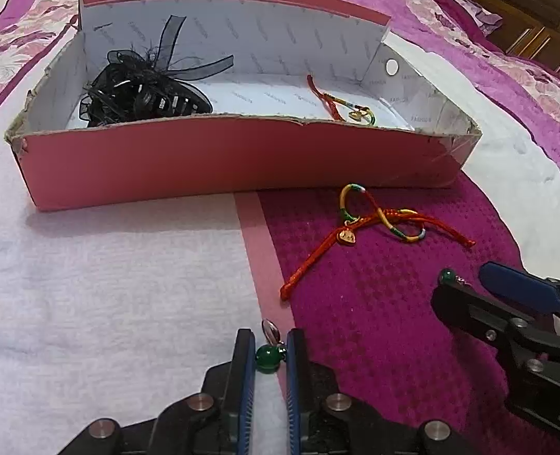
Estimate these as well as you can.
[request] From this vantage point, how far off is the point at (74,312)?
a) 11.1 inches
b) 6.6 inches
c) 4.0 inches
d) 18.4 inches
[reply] c
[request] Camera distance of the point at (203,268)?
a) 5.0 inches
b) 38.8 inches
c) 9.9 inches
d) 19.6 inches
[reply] a
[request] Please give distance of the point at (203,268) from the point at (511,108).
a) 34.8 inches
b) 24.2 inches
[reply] b
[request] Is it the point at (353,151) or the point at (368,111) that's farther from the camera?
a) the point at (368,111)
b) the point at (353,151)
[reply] a
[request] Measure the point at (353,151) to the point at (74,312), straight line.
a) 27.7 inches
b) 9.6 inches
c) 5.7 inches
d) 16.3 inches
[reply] c
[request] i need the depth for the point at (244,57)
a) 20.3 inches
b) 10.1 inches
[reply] b
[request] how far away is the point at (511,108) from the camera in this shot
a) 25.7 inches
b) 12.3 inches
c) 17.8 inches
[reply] c
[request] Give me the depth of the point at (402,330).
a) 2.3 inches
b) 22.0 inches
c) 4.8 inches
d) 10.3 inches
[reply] c
